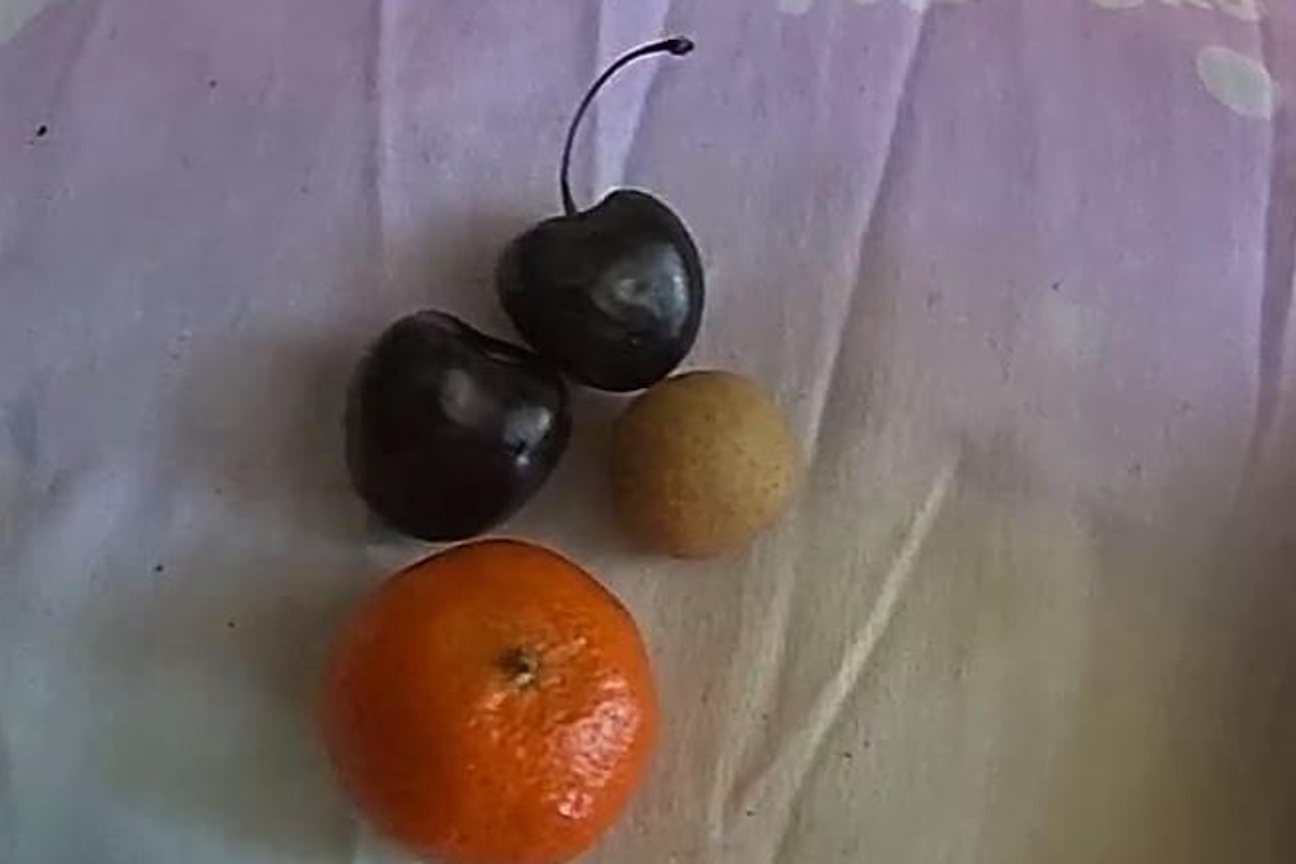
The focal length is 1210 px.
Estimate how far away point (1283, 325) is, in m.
0.176
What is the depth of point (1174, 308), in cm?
17.7
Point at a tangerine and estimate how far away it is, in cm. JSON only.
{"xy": [492, 720], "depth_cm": 13.5}
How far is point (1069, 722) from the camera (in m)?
0.164
